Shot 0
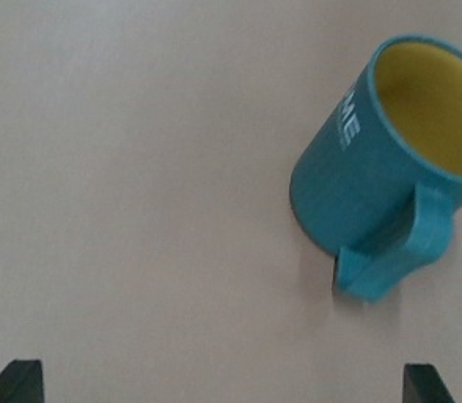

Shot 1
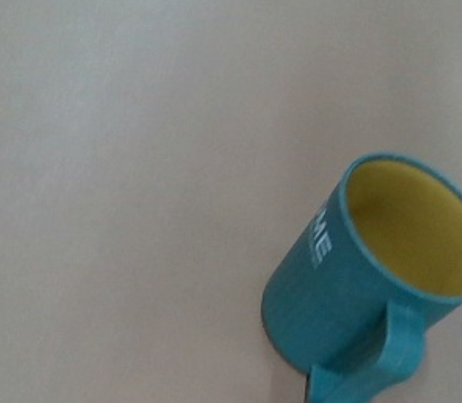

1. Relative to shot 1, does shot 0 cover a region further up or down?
down
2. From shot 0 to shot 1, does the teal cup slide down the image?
yes
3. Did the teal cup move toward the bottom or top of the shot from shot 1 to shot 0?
top
